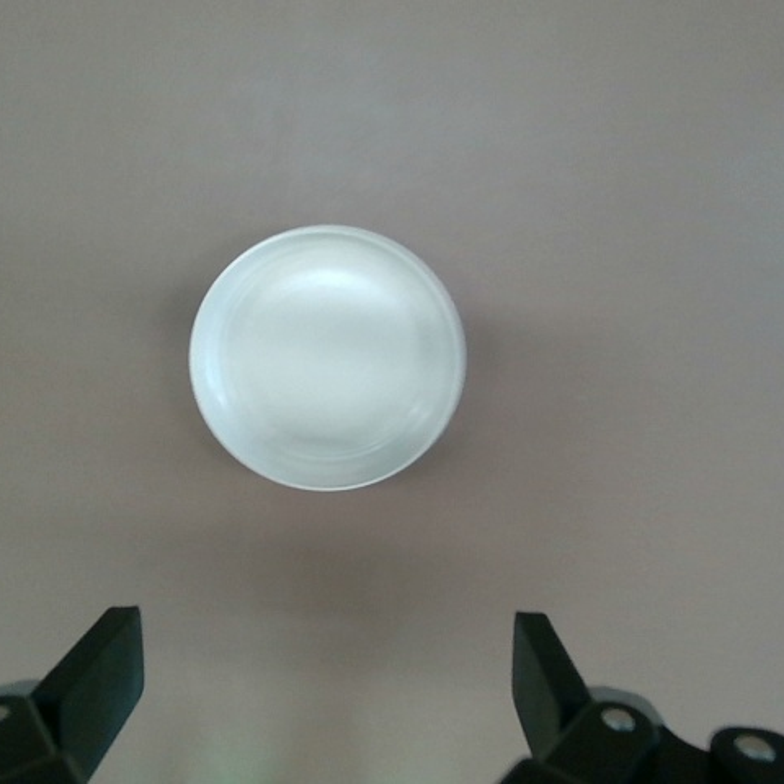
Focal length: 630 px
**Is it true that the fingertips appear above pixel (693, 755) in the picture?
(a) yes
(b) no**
(a) yes

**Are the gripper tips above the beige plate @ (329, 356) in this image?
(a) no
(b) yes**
(a) no

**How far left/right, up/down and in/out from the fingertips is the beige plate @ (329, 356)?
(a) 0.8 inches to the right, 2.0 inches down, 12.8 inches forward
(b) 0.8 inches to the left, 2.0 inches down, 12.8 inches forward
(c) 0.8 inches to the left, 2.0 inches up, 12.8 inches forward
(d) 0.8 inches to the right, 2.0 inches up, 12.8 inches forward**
(c) 0.8 inches to the left, 2.0 inches up, 12.8 inches forward

